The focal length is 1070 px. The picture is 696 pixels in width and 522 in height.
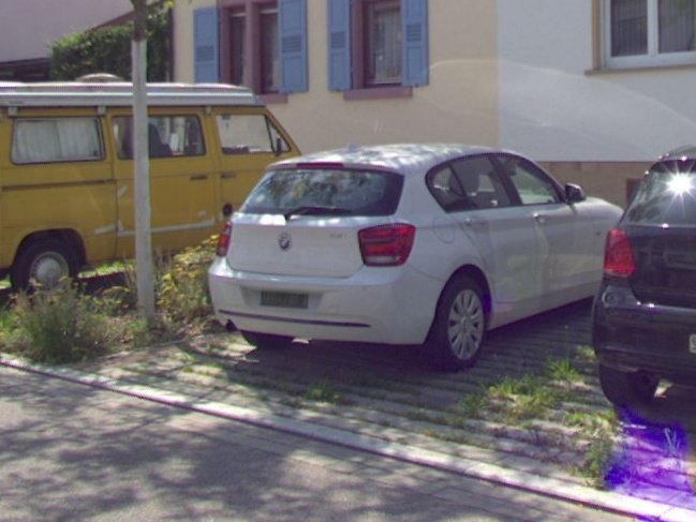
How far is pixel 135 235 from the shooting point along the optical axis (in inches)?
422

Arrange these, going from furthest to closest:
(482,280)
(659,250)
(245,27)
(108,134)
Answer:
(245,27) > (108,134) > (482,280) > (659,250)

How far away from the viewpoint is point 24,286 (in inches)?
393

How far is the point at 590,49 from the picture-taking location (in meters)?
13.3

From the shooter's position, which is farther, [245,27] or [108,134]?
[245,27]

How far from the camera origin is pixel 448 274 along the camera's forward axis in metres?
6.70

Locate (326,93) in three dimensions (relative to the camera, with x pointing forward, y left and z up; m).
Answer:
(16.62, 0.32, 2.54)

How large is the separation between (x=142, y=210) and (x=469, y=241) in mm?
4757

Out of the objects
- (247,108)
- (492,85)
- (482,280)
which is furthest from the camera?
(492,85)

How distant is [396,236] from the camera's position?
6583 millimetres

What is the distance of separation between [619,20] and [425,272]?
26.9 ft

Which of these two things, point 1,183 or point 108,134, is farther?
point 108,134

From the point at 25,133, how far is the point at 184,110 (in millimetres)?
1765

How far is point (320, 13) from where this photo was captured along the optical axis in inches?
653

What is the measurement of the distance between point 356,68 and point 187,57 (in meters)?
4.10

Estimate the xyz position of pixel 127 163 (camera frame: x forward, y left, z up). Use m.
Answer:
(10.62, 2.14, 0.95)

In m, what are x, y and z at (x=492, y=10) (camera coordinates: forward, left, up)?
(14.28, -1.99, 3.32)

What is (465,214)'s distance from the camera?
23.2 ft

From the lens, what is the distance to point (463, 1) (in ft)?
48.0

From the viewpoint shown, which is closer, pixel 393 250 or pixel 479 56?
pixel 393 250

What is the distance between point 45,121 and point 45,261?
126 centimetres

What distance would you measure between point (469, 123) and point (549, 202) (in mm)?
6823

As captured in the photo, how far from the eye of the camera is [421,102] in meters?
15.3
